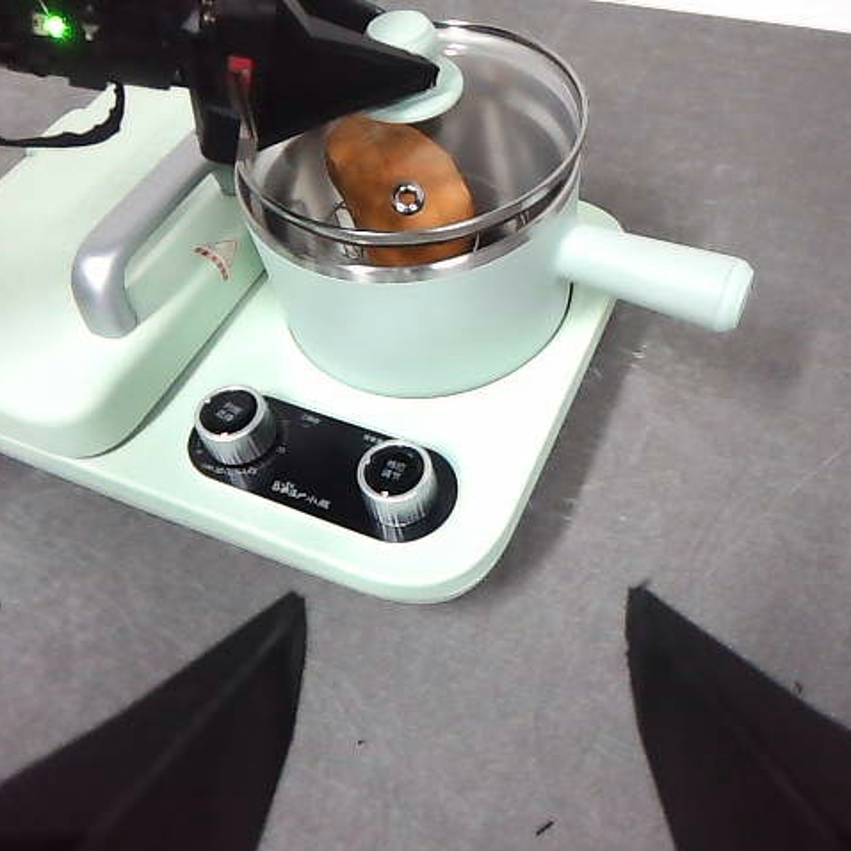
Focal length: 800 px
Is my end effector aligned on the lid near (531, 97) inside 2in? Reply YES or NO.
NO
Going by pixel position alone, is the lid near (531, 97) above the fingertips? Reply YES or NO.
YES
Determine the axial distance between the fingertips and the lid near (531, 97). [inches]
11.8in
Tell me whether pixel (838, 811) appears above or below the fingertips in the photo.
below
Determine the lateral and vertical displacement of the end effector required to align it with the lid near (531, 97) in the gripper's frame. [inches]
1.3in to the right, 3.1in up
